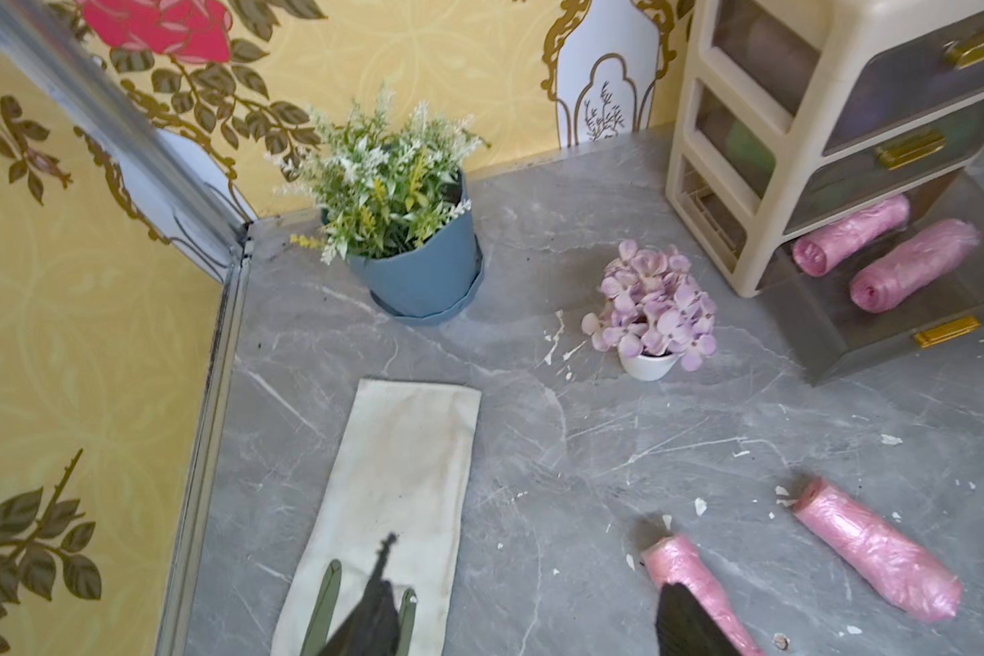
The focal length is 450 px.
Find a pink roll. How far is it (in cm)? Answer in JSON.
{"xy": [908, 576], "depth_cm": 30.4}
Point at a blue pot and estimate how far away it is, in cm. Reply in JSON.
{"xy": [419, 284], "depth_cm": 41.6}
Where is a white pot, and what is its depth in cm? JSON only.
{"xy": [648, 369], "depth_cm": 40.1}
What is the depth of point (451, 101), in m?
0.54
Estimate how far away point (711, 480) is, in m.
0.38
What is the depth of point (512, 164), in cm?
60.3
